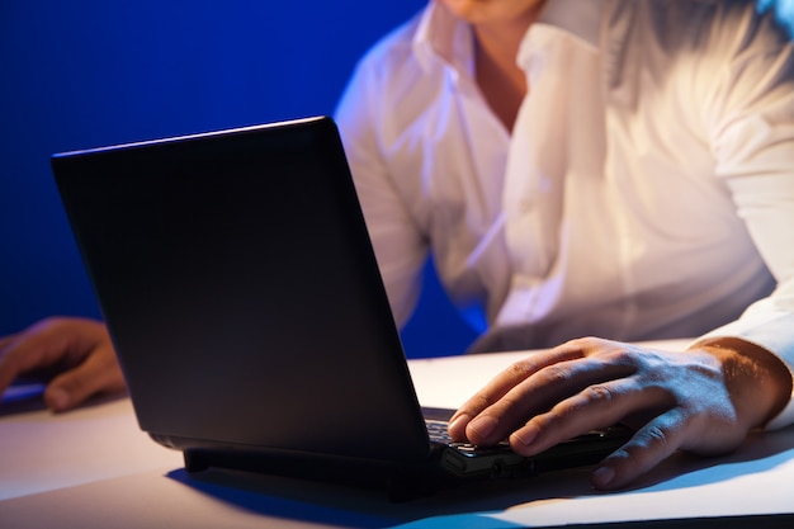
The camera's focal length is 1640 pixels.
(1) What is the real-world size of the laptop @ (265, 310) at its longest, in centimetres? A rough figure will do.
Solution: 28
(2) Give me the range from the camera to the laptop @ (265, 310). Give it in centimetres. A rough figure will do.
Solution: 89
